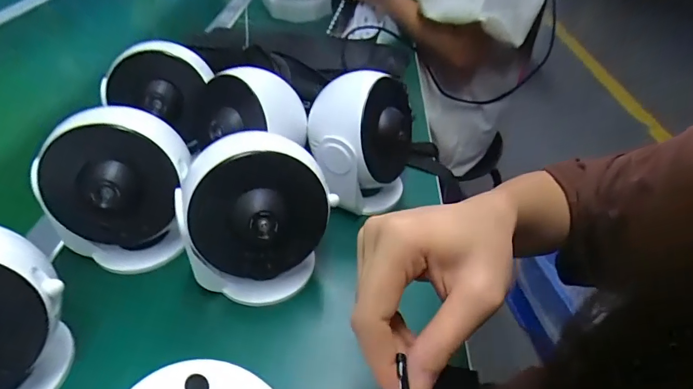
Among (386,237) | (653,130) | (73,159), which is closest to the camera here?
(386,237)

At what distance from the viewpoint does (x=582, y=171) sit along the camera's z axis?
13.09 inches

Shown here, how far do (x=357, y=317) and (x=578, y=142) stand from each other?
61.93 inches

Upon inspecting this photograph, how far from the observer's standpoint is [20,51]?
4.597 ft

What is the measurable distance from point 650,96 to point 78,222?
180.2 cm

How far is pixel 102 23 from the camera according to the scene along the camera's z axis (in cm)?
140.7

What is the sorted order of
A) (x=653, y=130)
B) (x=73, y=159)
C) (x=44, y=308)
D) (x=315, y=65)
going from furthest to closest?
(x=653, y=130) → (x=315, y=65) → (x=73, y=159) → (x=44, y=308)

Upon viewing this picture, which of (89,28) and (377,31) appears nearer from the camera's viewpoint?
(377,31)

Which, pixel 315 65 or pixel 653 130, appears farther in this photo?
pixel 653 130

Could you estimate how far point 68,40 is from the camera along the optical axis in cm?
141.7

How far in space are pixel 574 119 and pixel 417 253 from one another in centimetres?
149.4

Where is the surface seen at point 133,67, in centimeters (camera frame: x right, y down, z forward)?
(-20.5, -12.3, 39.7)

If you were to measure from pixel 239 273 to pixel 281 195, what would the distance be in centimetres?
6.8

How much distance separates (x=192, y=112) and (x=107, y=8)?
4.167 ft

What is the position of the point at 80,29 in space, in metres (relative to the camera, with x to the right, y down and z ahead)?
(-0.904, -0.561, 1.406)

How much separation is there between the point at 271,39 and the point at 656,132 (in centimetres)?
156.5

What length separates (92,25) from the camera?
4.599 feet

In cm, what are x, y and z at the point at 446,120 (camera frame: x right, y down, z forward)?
(20.5, -15.3, 84.8)

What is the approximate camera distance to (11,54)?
4.600ft

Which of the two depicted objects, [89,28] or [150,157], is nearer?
[150,157]

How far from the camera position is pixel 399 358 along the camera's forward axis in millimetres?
168

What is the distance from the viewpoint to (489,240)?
0.599 ft

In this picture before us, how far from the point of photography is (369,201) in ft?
1.374
